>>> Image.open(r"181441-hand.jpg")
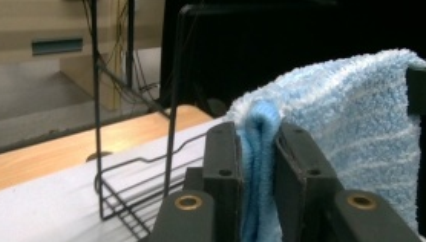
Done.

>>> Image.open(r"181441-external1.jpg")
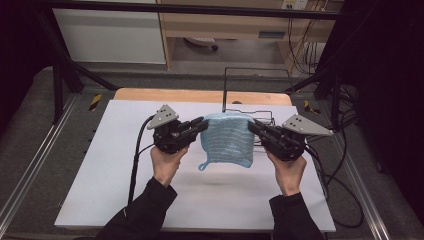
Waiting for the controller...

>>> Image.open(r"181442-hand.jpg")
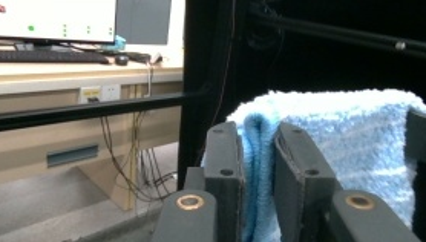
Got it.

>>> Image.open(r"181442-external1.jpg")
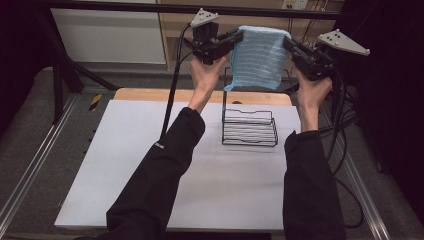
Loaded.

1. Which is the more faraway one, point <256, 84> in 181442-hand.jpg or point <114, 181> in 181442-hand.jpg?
point <114, 181> in 181442-hand.jpg
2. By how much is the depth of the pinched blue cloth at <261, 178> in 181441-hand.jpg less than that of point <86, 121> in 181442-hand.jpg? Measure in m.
1.30
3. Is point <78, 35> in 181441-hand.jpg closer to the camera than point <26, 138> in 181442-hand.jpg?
No
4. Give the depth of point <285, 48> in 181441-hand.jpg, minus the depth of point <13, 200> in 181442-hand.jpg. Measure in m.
-0.35
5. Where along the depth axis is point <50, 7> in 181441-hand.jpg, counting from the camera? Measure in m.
1.35
